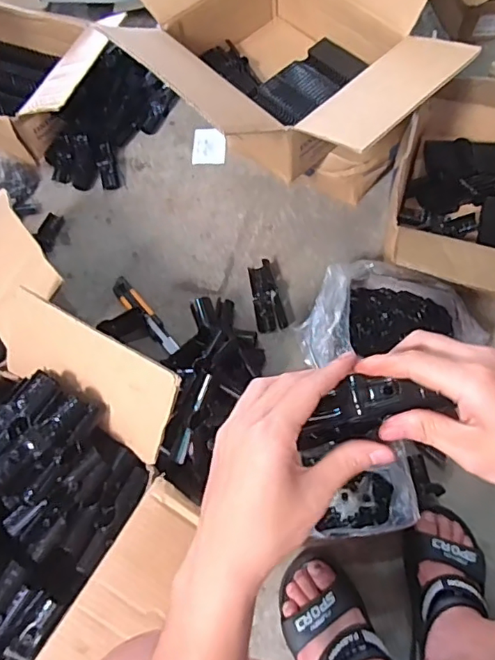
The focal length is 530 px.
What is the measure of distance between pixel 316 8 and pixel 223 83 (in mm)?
316

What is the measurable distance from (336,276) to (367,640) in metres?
0.48

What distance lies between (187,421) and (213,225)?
0.44m

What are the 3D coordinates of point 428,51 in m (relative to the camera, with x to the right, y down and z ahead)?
(0.269, -0.415, 0.761)

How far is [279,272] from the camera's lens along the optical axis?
95.5 cm

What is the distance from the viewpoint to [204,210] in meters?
1.03

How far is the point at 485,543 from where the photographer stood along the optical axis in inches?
29.14

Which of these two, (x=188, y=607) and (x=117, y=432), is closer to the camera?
(x=188, y=607)

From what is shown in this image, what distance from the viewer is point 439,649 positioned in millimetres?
624

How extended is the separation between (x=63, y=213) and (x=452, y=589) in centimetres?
91.0

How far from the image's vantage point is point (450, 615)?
0.63m

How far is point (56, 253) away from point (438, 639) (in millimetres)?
860

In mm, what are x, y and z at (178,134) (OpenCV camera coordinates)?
(-146, -416, 1117)

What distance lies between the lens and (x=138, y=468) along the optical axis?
2.318ft

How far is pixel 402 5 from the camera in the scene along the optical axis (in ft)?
2.64

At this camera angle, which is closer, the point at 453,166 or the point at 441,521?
the point at 441,521

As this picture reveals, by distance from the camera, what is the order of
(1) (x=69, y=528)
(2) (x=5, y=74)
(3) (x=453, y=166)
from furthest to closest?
(2) (x=5, y=74) → (3) (x=453, y=166) → (1) (x=69, y=528)

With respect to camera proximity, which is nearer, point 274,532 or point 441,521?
point 274,532

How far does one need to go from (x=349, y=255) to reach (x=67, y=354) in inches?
19.96

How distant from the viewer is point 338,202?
1.02m

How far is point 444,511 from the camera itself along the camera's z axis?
757 mm

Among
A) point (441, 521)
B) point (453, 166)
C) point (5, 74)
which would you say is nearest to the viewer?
point (441, 521)

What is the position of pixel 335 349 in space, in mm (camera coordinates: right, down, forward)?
(129, 27, 776)
